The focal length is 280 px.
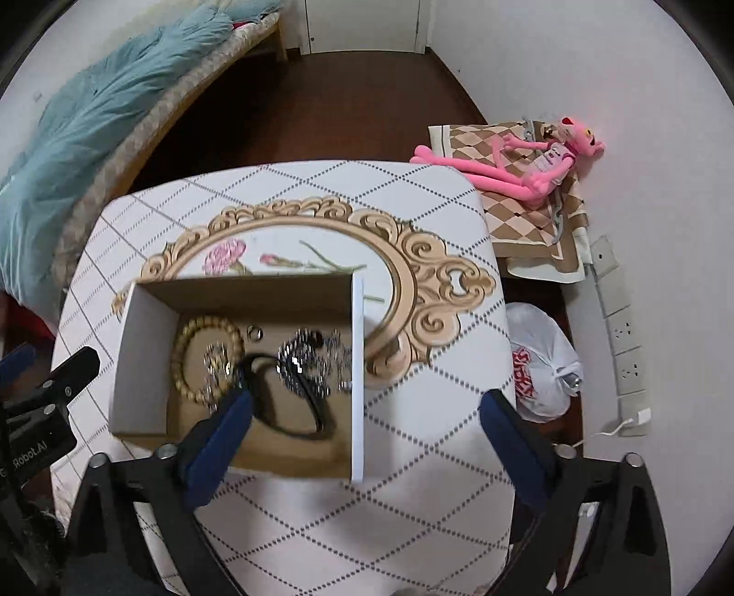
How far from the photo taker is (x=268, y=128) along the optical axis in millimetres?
1036

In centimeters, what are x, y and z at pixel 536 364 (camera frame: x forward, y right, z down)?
(48.5, 34.3, 10.6)

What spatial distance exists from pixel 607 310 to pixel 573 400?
0.254 meters

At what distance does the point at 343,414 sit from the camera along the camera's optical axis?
206 millimetres

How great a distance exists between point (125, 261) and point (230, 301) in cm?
21.5

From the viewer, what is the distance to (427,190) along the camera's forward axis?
0.289 metres

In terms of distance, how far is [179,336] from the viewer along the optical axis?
221 millimetres

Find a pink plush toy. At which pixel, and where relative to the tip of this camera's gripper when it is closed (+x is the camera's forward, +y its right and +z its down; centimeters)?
(538, 185), offset (32.5, 35.2, -29.3)

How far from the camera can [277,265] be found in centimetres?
25.5

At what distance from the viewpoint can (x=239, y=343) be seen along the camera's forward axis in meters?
0.222

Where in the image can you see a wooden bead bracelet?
[202, 330]

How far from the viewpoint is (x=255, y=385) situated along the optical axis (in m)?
0.205

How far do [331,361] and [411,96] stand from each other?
4.968ft

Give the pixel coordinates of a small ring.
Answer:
(255, 333)

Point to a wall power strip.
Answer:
[624, 335]

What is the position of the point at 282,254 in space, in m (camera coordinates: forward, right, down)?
(0.259, -0.078, -0.055)

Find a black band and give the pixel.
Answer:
(285, 408)

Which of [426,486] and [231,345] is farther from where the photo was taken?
[231,345]

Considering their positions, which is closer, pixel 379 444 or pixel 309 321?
pixel 379 444

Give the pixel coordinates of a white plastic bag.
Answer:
(542, 362)

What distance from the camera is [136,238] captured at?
272 mm

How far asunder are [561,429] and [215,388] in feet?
2.598

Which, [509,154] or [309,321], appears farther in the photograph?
[509,154]
